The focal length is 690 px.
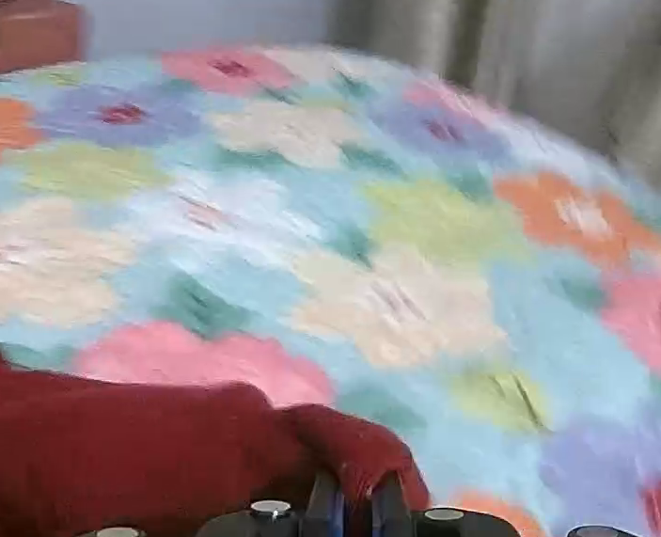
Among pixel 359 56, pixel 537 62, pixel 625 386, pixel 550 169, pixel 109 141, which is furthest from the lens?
pixel 537 62

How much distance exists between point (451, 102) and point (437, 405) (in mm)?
566

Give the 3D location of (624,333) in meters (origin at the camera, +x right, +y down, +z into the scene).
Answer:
(0.208, 0.043, 0.468)

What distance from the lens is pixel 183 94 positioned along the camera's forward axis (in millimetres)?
712

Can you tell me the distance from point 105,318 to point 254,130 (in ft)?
1.048

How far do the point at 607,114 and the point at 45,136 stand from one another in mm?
994

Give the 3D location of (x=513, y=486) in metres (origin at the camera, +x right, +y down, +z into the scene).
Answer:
(0.090, 0.106, 0.326)

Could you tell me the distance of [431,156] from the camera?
682 millimetres

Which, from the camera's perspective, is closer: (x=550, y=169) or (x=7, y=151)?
(x=7, y=151)

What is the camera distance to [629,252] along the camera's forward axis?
59.7 centimetres

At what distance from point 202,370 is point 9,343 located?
0.351 feet

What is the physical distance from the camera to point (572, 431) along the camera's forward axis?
36.7cm

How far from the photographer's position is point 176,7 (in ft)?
3.945

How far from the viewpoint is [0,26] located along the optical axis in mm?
735

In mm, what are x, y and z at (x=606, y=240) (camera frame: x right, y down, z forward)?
(250, -29, 609)

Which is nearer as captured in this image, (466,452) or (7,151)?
(466,452)

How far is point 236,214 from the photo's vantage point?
0.513 metres

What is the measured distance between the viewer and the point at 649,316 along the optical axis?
0.497m

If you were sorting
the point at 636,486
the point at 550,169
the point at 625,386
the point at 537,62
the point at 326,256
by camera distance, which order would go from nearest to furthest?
the point at 636,486 < the point at 625,386 < the point at 326,256 < the point at 550,169 < the point at 537,62

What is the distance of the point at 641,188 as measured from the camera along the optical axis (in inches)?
30.00

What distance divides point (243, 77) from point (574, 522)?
2.063 feet

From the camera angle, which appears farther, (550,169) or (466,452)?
(550,169)

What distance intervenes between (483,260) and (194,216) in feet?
0.710
